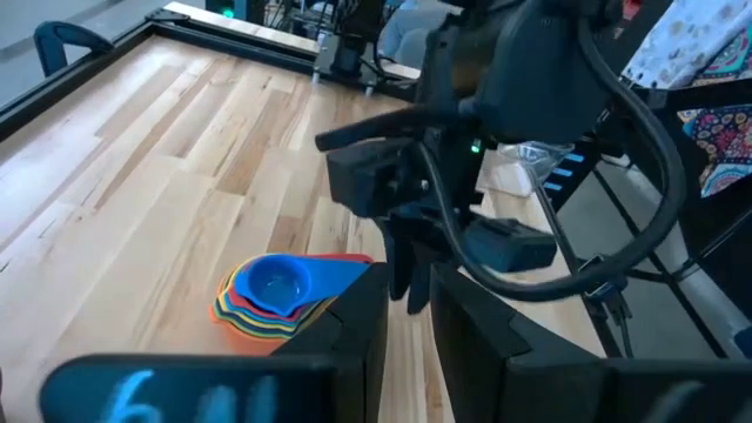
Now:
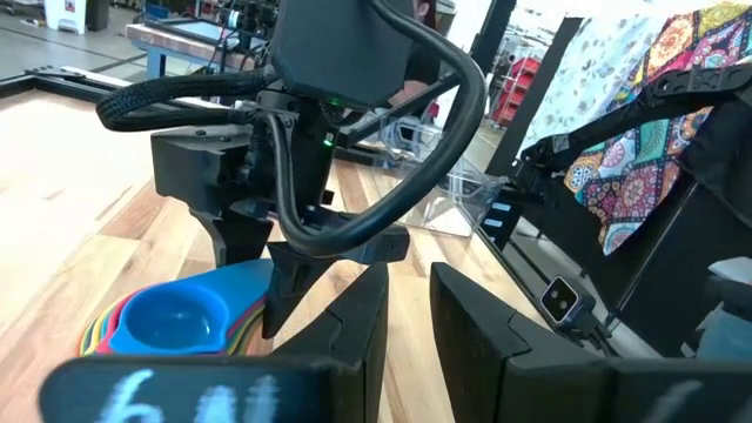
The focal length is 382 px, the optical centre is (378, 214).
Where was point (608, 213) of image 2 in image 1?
[720, 150]
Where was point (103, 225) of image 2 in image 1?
[219, 181]
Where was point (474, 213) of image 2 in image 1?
[537, 172]
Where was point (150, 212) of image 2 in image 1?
[251, 167]
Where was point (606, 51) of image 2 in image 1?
out of view
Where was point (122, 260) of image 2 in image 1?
[234, 214]
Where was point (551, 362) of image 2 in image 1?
on the gripper
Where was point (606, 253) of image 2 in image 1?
[704, 195]
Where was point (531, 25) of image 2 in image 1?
out of view
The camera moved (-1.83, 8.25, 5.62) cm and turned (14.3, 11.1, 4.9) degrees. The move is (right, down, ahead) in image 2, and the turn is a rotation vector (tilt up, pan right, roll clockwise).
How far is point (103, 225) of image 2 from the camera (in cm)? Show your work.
In image 1: (219, 181)
Lens distortion: small
With the camera's turn undone = (219, 181) rotated by (-14.3, -11.1, -4.9) degrees = (121, 298)
Shift in y = 298 − 225 = 73 px
Pixels from centre = 298 − 214 = 84 px
Depth = (focal length × move down − pixels from centre × move ahead) / shift = (382 × 8.25 − 84 × 5.62) / 73 = (3151.5 − 472.08) / 73 = 2679.42 / 73 = 36.7 cm
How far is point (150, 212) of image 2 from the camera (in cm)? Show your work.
In image 1: (251, 167)
Lens distortion: small
With the camera's turn undone = (251, 167) rotated by (-14.3, -11.1, -4.9) degrees = (161, 279)
Shift in y = 279 − 212 = 67 px
Pixels from centre = 279 − 214 = 65 px
Depth = (focal length × move down − pixels from centre × move ahead) / shift = (382 × 8.25 − 65 × 5.62) / 67 = (3151.5 − 365.3) / 67 = 2786.2 / 67 = 41.6 cm
